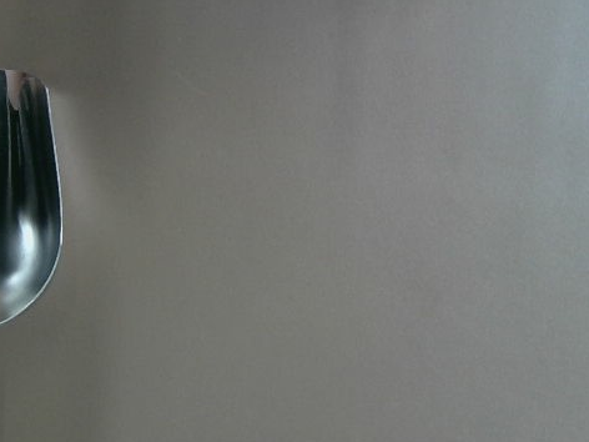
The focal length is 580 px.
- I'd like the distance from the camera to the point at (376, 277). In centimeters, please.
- approx. 36.3 cm
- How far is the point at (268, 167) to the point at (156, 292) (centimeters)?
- approx. 10.1 cm
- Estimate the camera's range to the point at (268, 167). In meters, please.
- approx. 0.348 m
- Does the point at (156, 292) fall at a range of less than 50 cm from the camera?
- yes
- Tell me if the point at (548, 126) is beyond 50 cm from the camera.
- no
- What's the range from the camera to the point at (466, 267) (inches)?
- approx. 14.6 in
